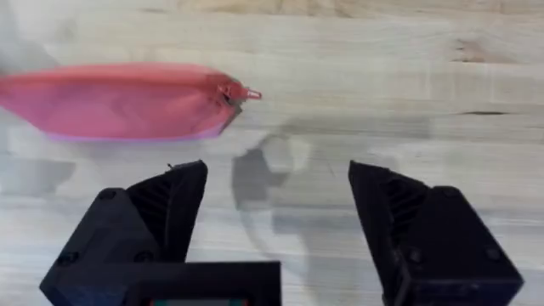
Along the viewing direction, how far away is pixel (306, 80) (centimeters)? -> about 36.6 cm
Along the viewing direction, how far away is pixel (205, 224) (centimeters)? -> about 36.9 cm
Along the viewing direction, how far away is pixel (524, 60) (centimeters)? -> about 36.0 cm
